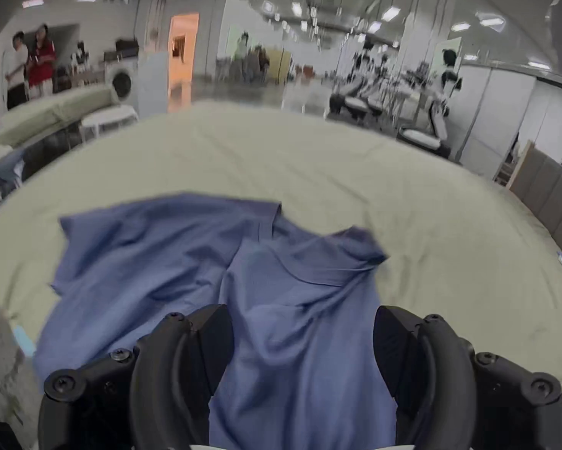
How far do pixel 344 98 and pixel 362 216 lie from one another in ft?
12.433

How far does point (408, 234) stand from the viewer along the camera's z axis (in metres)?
0.335

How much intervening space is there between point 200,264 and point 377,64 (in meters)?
4.314

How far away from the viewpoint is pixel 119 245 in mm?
232

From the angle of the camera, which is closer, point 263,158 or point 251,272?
point 251,272

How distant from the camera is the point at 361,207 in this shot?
37.9 cm

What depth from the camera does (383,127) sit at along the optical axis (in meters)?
3.528

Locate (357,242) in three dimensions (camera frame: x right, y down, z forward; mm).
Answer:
(100, 24, 274)

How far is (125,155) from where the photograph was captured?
426 millimetres

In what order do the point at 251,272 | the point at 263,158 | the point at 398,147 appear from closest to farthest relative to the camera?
the point at 251,272, the point at 263,158, the point at 398,147

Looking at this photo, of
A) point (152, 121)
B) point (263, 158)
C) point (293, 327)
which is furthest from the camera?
point (152, 121)

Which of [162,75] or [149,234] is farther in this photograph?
[162,75]

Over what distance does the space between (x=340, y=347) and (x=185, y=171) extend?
0.394 m

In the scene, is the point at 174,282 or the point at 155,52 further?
the point at 155,52

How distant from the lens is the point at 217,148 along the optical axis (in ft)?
1.626

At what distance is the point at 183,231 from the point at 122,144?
1.434 ft

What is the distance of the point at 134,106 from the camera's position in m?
1.813

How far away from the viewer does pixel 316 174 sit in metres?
0.457

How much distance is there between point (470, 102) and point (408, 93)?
3.863 feet

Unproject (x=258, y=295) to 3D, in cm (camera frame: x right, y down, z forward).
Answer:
(-2.4, 7.2, 21.5)

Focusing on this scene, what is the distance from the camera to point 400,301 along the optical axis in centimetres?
22.8

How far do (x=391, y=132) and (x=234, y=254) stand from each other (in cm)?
403.6

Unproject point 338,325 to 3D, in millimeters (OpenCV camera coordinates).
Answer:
(56, 102, 200)
